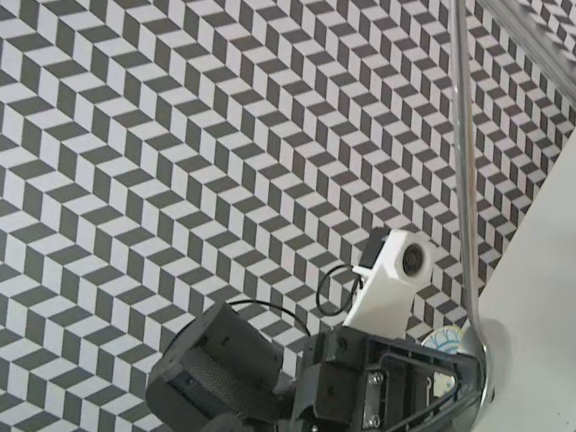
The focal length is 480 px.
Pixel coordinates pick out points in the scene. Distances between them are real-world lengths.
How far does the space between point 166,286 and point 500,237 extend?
46.2 cm

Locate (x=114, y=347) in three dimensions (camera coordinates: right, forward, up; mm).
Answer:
(-189, 664, -139)

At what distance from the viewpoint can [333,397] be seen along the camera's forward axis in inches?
11.33

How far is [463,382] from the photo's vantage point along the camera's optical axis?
0.247m

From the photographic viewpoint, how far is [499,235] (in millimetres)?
688

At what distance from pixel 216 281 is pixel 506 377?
37.2cm

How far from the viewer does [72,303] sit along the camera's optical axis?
65.0 centimetres

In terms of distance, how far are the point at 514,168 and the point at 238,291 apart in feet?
1.416

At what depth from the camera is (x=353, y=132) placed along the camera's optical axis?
678 millimetres

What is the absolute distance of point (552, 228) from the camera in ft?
1.846

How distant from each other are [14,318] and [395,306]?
0.488m

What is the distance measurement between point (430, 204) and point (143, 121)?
1.313ft

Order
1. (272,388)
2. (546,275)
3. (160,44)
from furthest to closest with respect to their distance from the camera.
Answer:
(160,44) > (546,275) > (272,388)

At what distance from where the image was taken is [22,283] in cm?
63.9

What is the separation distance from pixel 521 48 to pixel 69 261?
0.659m

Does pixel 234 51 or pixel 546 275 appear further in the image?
pixel 234 51

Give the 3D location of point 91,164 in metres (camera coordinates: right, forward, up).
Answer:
(-0.214, 0.631, 0.060)

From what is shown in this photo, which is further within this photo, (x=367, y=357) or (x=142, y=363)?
(x=142, y=363)

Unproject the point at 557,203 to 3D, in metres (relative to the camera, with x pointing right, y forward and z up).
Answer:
(0.357, 0.579, 0.012)

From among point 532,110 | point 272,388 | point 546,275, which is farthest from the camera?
point 532,110

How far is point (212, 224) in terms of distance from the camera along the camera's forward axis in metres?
0.662

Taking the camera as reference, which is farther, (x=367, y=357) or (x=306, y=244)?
(x=306, y=244)

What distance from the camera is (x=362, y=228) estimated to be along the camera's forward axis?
2.307 feet
